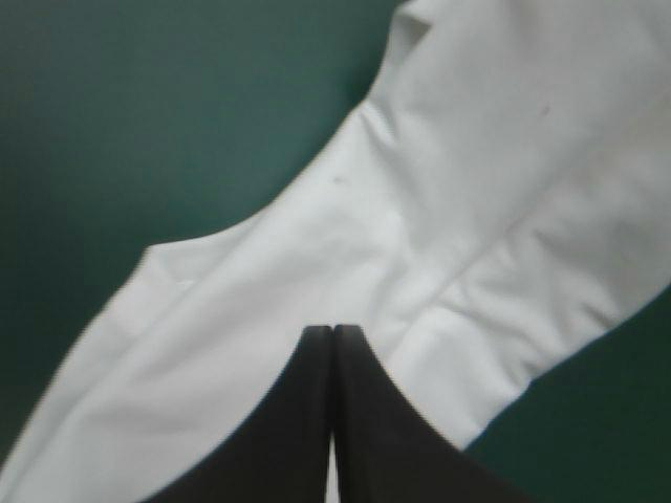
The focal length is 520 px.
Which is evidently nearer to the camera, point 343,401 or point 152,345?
point 343,401

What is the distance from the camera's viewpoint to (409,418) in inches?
3.11

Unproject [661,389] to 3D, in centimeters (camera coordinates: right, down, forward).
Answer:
(16.0, 7.9, 25.4)

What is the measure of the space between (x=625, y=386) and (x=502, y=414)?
66 mm

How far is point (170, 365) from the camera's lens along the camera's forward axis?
0.194 meters

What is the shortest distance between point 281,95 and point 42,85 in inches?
3.42

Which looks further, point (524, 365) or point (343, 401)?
point (524, 365)

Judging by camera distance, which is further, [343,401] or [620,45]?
[620,45]

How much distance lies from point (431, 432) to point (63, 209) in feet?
0.548

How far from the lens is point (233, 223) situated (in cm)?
20.6

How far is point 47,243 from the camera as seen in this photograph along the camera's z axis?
0.192 metres

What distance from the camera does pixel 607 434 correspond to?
24.6cm

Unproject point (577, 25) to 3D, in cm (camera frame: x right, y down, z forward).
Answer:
(11.1, -9.0, 23.6)

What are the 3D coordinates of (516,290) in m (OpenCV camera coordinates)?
(0.082, 0.029, 0.232)

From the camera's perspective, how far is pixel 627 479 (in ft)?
0.811

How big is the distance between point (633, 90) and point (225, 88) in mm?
181

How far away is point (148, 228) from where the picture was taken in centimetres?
19.9

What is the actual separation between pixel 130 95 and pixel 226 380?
0.374 ft

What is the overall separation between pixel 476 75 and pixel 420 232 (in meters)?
0.073

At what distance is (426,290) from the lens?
0.218 m

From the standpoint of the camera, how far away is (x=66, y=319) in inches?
7.63
